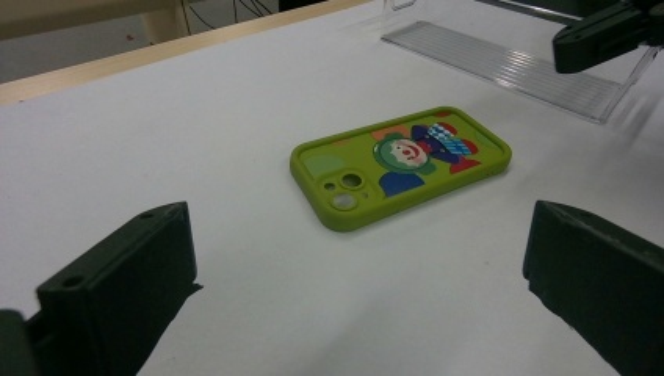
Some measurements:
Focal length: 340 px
the point at [74, 160] distance to camera	23 cm.
sensor-to-point at [238, 104] distance	30 cm.
camera depth of the point at [41, 207]	20 cm.
more remote of the point at [83, 93] and the point at [317, 213]	The point at [83, 93].
the point at [501, 284] z distance from camera	19 cm.
the point at [66, 210] camera range	20 cm.
